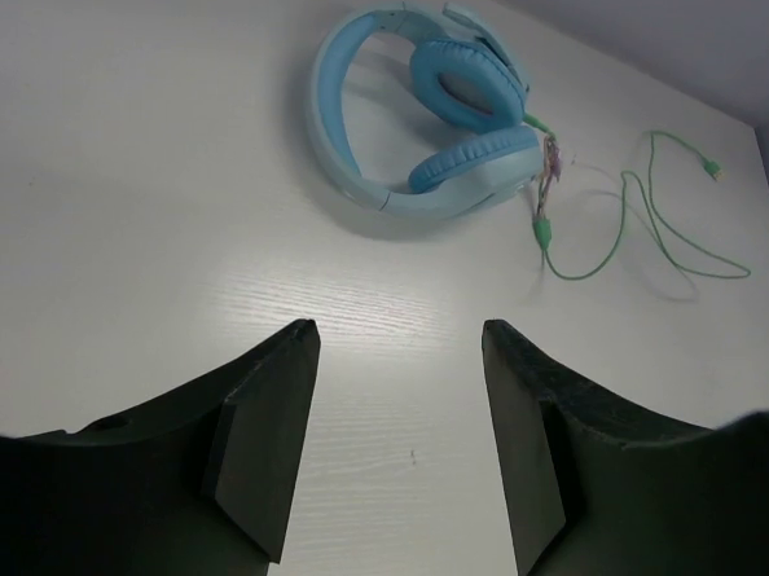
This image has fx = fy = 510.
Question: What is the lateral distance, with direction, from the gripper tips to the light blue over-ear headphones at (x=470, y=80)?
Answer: Right: 2.1 in.

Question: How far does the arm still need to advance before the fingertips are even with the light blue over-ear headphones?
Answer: 12.6 in.

